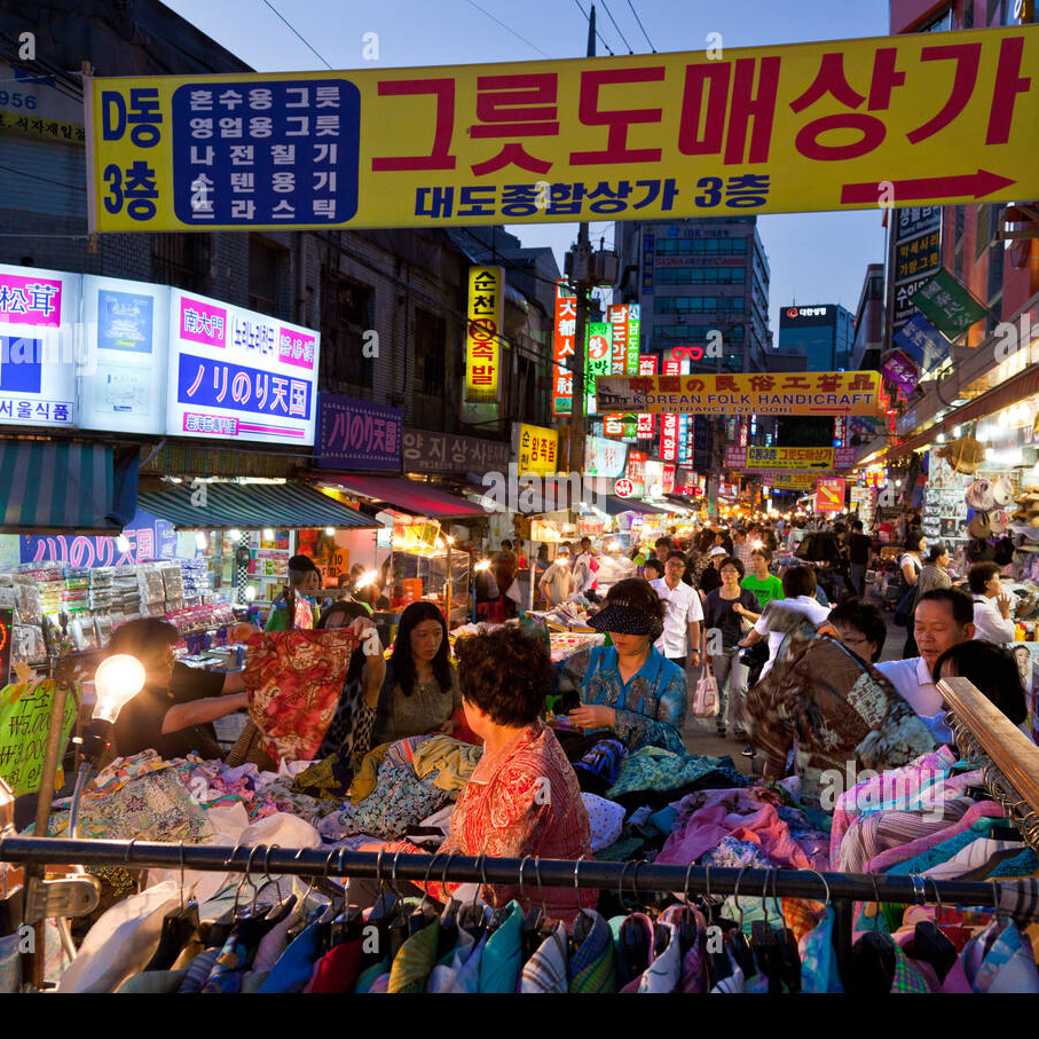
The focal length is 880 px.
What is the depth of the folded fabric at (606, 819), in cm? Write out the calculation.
Opposite edges: (593, 793), (593, 853)
Physical size ≈ 25.7 cm
Apparent size = 853 - 793 = 60 px
Depth = focal length * physical size / apparent size = 880 * 25.7 / 60 = 376.9 cm
